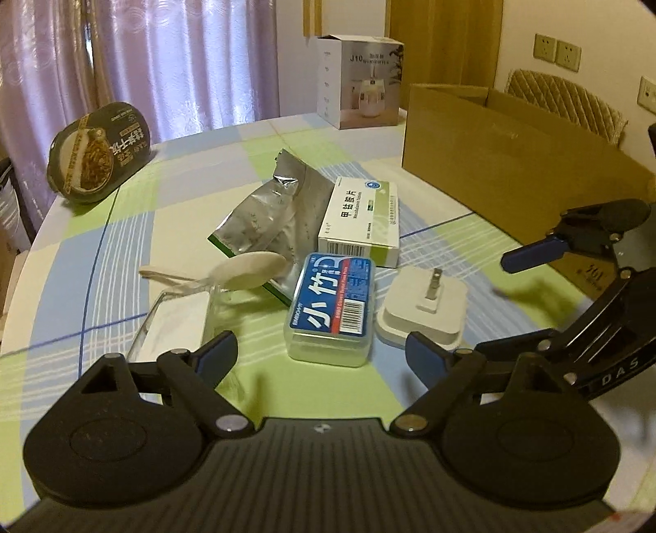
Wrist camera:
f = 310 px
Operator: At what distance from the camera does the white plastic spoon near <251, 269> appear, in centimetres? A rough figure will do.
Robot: About 20 cm
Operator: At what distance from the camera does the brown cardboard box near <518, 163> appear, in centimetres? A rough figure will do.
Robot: About 26 cm
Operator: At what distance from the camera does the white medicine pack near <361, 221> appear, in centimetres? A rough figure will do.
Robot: About 28 cm
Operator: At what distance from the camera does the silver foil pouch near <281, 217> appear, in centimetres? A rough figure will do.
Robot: About 25 cm
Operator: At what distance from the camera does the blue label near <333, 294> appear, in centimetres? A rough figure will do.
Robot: About 21 cm
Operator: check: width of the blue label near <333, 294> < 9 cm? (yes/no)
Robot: Yes
